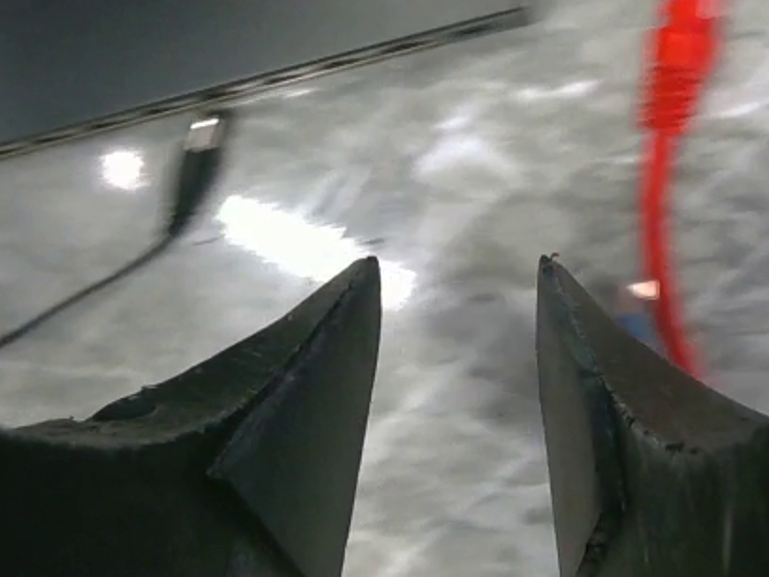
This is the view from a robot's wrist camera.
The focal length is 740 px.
On which side, left or right, of the fingers is the red connector? Reply in plain English.
Going by the photo, right.

How much approach distance remains between the fingertips and the red connector? (Unit: centimetres) Reply in plain English.
4.3 cm along the approach axis.

